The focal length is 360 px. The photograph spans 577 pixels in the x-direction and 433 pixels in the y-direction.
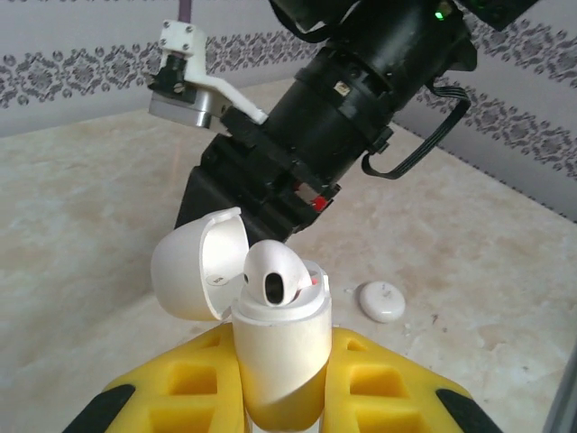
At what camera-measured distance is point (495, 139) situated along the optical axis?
0.701m

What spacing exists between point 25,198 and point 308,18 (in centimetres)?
42.0

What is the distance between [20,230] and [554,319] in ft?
2.088

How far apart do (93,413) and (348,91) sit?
16.7 centimetres

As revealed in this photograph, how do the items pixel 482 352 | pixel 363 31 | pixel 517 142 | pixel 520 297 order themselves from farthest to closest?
pixel 517 142, pixel 520 297, pixel 482 352, pixel 363 31

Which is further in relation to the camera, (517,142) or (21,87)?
(517,142)

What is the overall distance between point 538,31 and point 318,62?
0.627 m

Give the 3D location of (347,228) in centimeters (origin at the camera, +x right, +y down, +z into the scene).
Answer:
(8.9, 1.3, 48.9)

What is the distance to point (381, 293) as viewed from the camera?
0.387 metres

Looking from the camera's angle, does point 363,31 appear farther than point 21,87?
No

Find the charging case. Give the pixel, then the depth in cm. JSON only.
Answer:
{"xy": [281, 347], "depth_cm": 6.7}

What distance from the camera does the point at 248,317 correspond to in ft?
0.230

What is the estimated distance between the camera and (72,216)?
1.384ft

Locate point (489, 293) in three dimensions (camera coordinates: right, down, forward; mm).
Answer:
(260, 93, 442)

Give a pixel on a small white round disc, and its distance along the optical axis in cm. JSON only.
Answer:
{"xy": [381, 300], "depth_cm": 38.1}

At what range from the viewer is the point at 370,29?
17.3cm

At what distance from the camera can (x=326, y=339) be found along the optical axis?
7.2 centimetres

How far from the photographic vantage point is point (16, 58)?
18.87 inches

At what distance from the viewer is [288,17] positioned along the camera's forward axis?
0.183 meters
